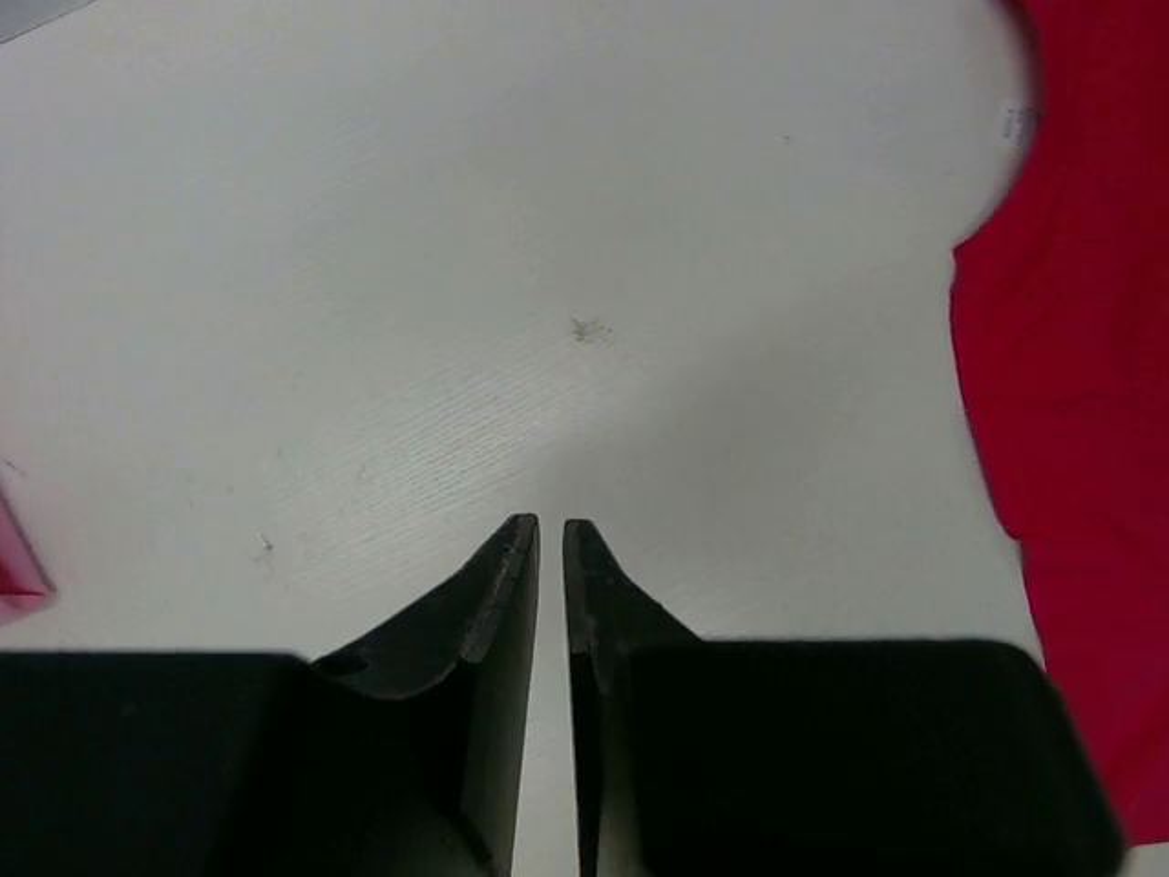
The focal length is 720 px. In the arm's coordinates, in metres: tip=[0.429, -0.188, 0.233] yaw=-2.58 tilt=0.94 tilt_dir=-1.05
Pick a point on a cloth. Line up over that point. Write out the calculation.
Cloth: pixel (1062, 282)
Going straight down, the gripper lands at: (545, 505)
Offset right in the image ≈ 0.261 m
Offset up in the image ≈ 0.113 m
Image right, in the arm's axes = (cos(yaw), sin(yaw)) = (cos(-2.58), sin(-2.58)) = (-0.846, -0.533)
Image up, in the arm's axes = (-sin(yaw), cos(yaw)) = (0.533, -0.846)
Move = offset right × image right + offset up × image up = 0.261 × (-0.846, -0.533) + 0.113 × (0.533, -0.846) = (-0.161, -0.235) m
Target = tip + move = (0.429, -0.188) + (-0.161, -0.235) = (0.268, -0.423) m
Distance to move = √((-0.161)² + (-0.235)²) = 0.285 m
Already lined up (within 0.02 m)? 0.285 ≥ 0.02, so no
